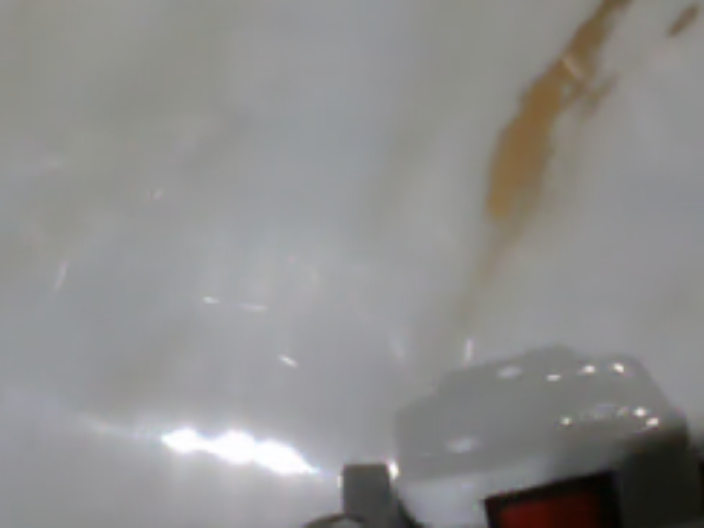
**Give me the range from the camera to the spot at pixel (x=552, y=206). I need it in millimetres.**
270 mm

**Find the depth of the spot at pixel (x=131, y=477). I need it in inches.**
10.5 in

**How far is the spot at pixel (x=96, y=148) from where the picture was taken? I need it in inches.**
10.9 in

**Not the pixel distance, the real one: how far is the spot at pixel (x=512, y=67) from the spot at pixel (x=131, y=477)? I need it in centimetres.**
11.6 cm

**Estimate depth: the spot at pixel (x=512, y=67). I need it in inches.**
10.8 in

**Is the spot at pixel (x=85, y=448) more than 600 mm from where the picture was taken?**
nope

